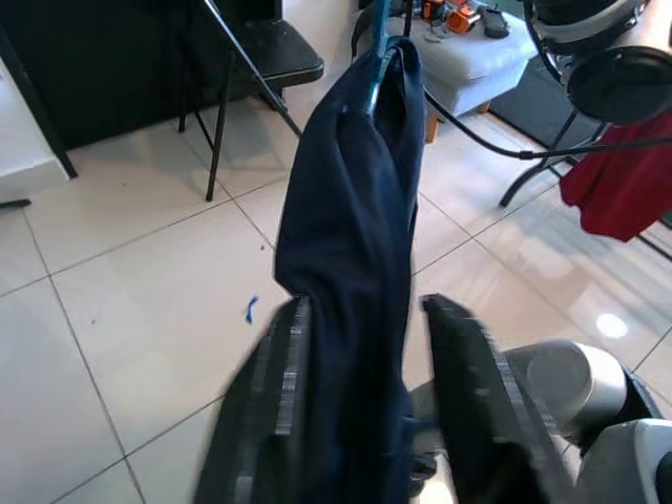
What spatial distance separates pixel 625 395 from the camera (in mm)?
333

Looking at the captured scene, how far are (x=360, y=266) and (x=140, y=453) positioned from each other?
916 mm

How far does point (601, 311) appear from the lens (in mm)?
1187

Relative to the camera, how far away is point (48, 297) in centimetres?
100.4

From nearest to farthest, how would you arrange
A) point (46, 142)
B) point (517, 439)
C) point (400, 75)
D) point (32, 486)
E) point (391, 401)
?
1. point (517, 439)
2. point (391, 401)
3. point (400, 75)
4. point (32, 486)
5. point (46, 142)

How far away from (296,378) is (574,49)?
12.32 inches

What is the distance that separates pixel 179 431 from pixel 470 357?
0.921m

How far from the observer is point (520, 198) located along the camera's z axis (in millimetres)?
1419

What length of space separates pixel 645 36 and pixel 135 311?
1.028 m

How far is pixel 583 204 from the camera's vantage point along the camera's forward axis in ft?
3.986

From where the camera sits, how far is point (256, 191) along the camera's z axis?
1.263 m

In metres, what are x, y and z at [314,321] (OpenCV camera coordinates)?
(-0.005, 0.016, 0.102)

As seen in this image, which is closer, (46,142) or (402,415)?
(402,415)

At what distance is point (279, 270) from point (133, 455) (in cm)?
88.8

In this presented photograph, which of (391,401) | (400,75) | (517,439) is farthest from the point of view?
(400,75)

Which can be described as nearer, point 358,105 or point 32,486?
point 358,105

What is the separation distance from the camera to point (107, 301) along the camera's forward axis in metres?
1.009

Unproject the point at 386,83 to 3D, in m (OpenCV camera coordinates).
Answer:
(0.018, -0.061, 0.153)

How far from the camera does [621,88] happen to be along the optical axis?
10.93 inches

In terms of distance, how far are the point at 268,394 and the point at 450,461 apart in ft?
0.118

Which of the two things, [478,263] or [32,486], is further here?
[478,263]

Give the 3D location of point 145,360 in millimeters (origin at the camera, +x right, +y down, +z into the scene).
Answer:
(-420, 236, 935)

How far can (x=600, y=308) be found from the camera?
1.194 m
